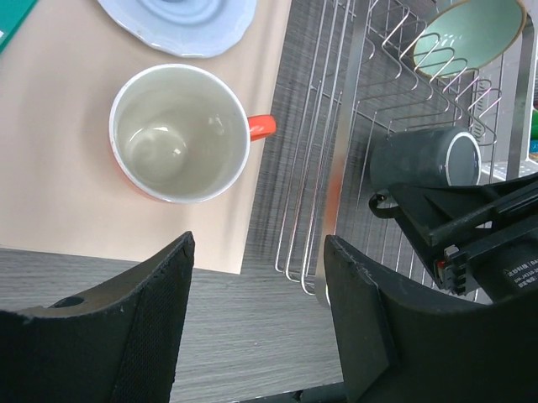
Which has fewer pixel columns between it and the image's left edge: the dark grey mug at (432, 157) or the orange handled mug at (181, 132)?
the orange handled mug
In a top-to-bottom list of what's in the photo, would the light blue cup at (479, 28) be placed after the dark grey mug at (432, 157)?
no
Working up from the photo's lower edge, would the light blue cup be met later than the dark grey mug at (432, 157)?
yes
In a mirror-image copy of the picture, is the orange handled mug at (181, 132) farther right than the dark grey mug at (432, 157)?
yes
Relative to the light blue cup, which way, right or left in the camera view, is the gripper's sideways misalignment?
left
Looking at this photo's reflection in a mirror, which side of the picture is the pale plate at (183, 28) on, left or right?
right
